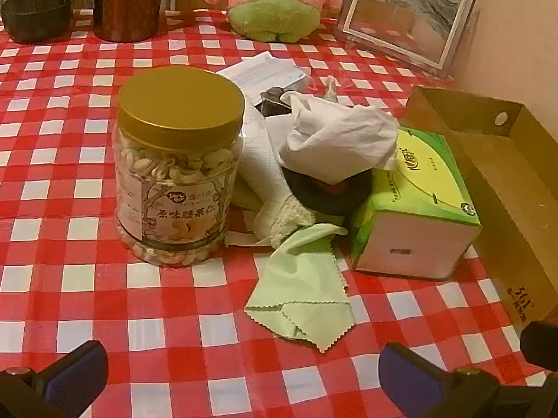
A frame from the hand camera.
Prompt: Do you think the nut jar @ x=178, y=144 is narrow enough for the gripper fingers if they open to 5.7 inches?
Response: yes

Prompt: To reach the nut jar @ x=178, y=144, which way would the pink starfish plush @ x=277, y=3 need to slide across the image, right or left?
Response: left

Prompt: Which way across the photo must the green cloth @ x=300, y=301 be dragged so that it reaches the nut jar @ x=178, y=144? Answer right or left.
Response: left

Prompt: The pink starfish plush @ x=277, y=3 doesn't move, so does the nut jar @ x=178, y=144 have to travel farther from the camera or closer to the camera to get to it?
Response: farther

Prompt: Does sliding the pink starfish plush @ x=277, y=3 across to the green cloth @ x=300, y=301 bring it closer to the camera or take it farther from the camera?
Response: closer

